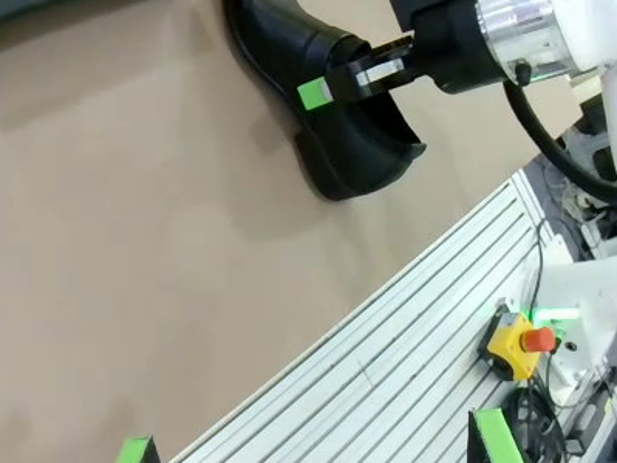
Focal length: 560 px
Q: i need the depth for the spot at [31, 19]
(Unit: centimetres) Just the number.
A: 41.5
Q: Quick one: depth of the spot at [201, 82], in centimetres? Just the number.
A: 49.4
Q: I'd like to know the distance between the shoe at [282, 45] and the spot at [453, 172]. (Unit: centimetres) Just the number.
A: 28.1
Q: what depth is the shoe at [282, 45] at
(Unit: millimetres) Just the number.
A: 488
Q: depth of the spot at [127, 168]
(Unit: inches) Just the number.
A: 17.2
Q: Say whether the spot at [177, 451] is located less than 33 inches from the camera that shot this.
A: Yes.
